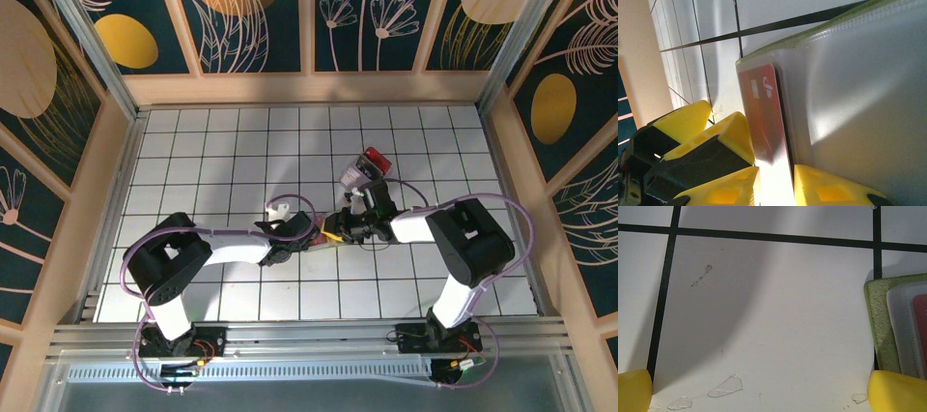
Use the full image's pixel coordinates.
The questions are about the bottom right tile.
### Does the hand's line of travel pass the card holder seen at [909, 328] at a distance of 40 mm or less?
no

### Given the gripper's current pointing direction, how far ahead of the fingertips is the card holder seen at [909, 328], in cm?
0.9 cm

